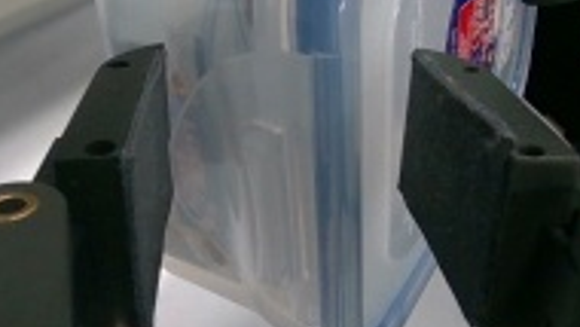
**What is the distance between the surface at x=392, y=313 and the container at pixel x=331, y=29, measured point to point? (in cm) Roughly is fine. Say it as you would aloud.**
Eight centimetres

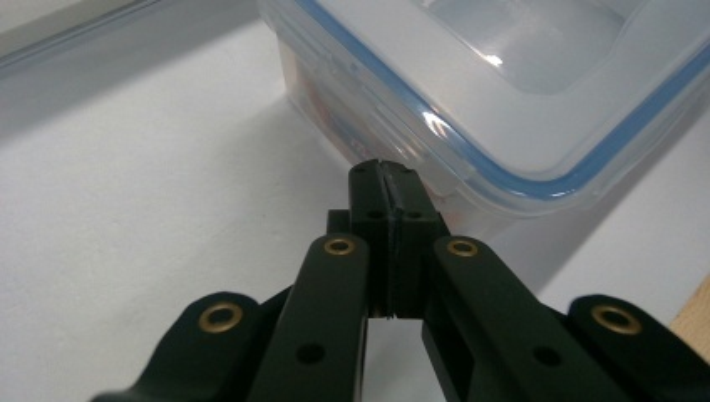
**What is the distance between the container wall at pixel x=335, y=118 and the surface at x=596, y=252, measured point to point? (in cm) Roughly is fine. Say it as you would aloud.**
Twelve centimetres

